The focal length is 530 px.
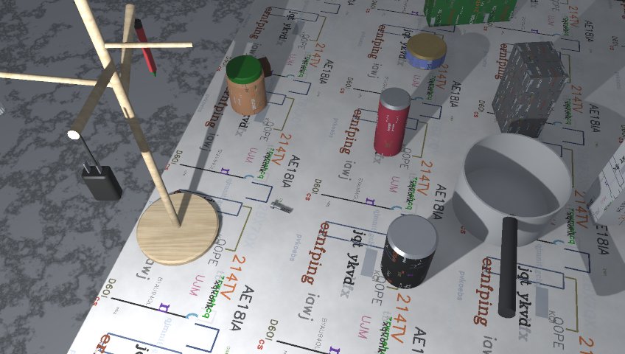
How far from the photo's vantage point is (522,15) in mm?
1223

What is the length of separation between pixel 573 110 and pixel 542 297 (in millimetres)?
423

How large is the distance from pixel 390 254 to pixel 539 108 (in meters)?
0.409

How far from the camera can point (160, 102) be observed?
2.077 meters

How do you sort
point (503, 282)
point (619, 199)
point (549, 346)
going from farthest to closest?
point (619, 199) > point (549, 346) > point (503, 282)

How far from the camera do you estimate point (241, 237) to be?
0.889 m

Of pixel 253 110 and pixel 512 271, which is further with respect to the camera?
pixel 253 110

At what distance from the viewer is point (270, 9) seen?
1246 mm

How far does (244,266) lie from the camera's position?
85.7 cm

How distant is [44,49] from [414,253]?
210.2cm

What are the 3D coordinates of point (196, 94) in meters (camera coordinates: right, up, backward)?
(-0.461, 0.326, -2.101)

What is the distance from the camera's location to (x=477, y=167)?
0.953 m

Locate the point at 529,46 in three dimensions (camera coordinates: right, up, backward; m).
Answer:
(0.380, 0.228, -0.925)

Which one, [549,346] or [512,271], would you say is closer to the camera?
[512,271]

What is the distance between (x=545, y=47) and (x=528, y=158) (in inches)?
7.77

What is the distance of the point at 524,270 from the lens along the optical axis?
848 millimetres

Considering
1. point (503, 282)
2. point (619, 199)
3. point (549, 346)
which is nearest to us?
point (503, 282)

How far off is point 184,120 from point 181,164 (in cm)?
108.7

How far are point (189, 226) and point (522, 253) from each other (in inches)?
21.73

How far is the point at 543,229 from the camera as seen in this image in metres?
0.847

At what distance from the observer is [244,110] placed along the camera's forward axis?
103.1 centimetres

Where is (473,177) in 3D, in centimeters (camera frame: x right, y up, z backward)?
(29.0, -0.1, -95.1)
